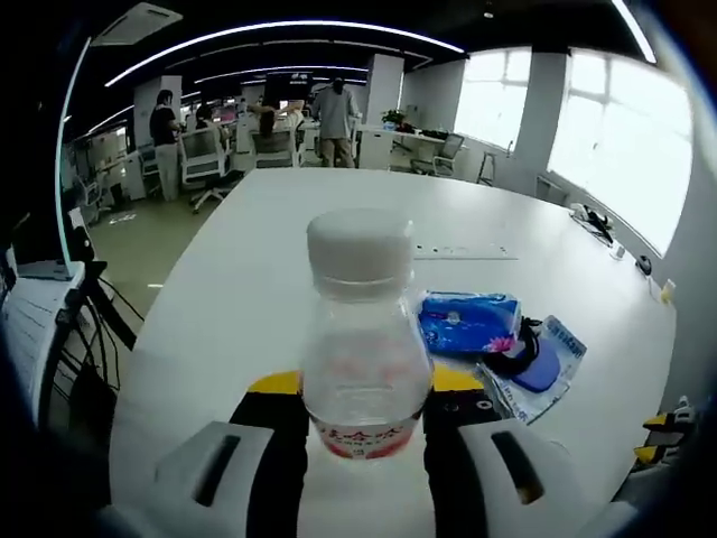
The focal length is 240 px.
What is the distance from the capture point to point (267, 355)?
0.803ft

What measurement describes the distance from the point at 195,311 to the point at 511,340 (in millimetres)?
421

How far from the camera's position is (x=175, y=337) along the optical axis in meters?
0.230

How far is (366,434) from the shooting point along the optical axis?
0.249 ft

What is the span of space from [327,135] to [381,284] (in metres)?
2.686

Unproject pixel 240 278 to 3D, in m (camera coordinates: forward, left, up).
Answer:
(0.339, 0.199, -0.018)

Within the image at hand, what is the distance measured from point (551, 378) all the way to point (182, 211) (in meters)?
3.217

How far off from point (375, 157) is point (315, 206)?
2724 millimetres

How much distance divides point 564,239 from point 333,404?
3.240ft

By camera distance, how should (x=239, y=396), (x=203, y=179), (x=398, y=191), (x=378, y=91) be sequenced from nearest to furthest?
(x=239, y=396) → (x=398, y=191) → (x=203, y=179) → (x=378, y=91)

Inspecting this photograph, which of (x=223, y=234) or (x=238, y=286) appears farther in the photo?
(x=223, y=234)

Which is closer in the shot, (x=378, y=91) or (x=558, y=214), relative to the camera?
(x=558, y=214)

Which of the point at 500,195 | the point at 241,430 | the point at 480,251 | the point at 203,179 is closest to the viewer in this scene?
the point at 241,430

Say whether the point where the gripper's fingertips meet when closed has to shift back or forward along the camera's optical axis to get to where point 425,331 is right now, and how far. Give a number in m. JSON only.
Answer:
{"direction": "forward", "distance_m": 0.155}

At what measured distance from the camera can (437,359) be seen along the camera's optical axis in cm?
26.5

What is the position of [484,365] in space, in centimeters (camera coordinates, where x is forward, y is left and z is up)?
(23.9, -14.2, -11.8)

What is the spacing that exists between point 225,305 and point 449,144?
3313mm

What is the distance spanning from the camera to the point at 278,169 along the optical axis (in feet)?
2.736

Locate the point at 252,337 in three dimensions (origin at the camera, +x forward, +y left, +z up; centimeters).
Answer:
(26.0, 14.0, -8.7)

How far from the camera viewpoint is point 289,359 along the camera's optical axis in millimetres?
246

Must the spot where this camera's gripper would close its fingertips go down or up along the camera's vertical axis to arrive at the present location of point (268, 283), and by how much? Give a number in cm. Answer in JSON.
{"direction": "up", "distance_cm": 2.6}

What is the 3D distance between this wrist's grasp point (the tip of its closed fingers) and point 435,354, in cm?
18.0

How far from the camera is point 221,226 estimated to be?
457mm

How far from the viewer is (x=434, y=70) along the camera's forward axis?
13.023 ft

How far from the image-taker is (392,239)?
0.201ft

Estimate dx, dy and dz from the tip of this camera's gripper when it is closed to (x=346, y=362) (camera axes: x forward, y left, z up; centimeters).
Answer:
(-5.1, 0.4, 1.9)

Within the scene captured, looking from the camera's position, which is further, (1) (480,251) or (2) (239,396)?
(1) (480,251)
